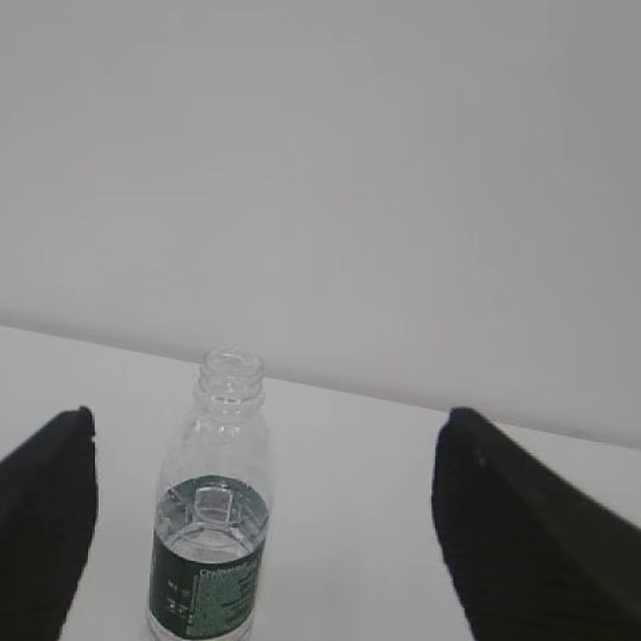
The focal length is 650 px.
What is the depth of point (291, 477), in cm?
49.1
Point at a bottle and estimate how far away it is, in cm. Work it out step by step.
Pixel: (214, 497)
Edges: (158, 491), (271, 499)
Span in pixels = sqrt((271 - 158)**2 + (499 - 491)**2) = 113 px
True span ~ 5.5 cm
Depth = focal length * true span / span in pixels = 650 * 5.5 / 113 = 31.6 cm
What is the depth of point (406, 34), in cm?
48.1
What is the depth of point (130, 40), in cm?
51.6
